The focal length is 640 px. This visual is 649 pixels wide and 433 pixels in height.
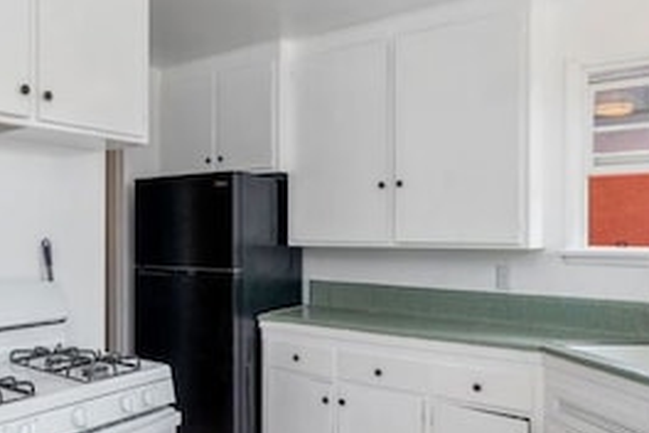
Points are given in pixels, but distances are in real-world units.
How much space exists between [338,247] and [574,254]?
3.67 ft

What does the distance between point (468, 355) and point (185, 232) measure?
4.98 feet

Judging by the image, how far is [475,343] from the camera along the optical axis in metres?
2.89

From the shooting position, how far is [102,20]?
85.4 inches

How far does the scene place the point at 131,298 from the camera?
3764mm

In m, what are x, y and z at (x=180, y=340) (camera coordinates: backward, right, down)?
(-3.43, -0.81, 0.69)

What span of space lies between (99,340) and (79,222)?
0.52m

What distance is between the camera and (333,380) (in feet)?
10.6

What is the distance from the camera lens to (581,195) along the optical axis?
333cm

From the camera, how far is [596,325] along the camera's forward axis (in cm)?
319

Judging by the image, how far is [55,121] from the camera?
77.7 inches

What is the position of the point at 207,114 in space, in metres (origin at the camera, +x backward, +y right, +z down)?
(-3.85, -0.73, -0.62)

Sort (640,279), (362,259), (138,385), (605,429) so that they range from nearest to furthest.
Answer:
(138,385) → (605,429) → (640,279) → (362,259)

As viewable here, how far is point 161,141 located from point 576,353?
2601 millimetres

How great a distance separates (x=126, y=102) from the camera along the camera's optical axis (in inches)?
88.8

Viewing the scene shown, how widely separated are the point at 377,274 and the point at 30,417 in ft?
8.00

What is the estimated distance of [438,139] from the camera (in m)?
3.27

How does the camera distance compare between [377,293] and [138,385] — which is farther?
[377,293]

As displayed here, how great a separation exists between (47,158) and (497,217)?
2.01 meters

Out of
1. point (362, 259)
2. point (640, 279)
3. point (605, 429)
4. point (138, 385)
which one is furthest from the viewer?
point (362, 259)

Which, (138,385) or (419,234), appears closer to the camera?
(138,385)

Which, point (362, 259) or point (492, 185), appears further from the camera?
point (362, 259)

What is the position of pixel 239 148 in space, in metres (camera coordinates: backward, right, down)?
(-3.73, -0.52, -0.39)
